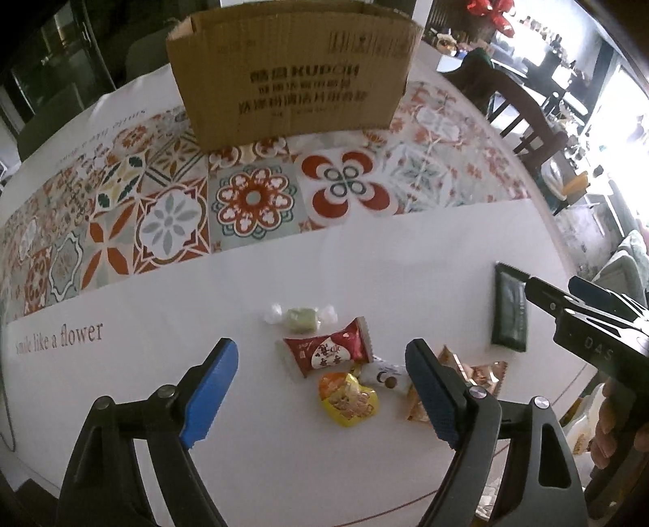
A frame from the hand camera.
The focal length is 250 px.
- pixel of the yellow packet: x=349, y=401
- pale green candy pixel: x=302, y=318
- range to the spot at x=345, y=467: 14.9 cm
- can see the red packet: yes
